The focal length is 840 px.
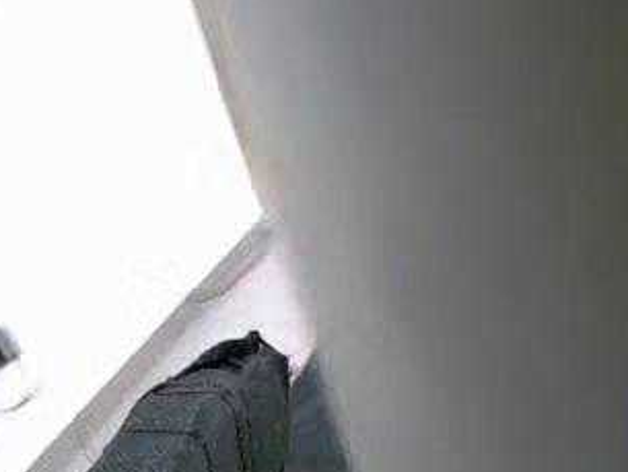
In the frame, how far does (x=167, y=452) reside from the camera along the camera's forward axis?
0.08 metres

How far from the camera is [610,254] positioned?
0.04 meters

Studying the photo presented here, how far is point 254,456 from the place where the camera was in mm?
87

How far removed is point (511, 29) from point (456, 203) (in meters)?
0.01

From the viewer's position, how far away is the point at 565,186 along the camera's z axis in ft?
0.14

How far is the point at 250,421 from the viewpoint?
0.281 ft

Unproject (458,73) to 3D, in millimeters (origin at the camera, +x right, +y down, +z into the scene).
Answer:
(8, -9, 45)

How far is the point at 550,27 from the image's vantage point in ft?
0.14

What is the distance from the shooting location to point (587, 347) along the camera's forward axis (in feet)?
0.16

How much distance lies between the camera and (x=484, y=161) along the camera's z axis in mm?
46

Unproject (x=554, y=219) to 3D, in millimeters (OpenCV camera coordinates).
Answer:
(13, -1, 45)

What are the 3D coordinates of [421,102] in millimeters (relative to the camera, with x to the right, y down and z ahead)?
(6, -8, 47)

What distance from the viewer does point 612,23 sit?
3.9 centimetres
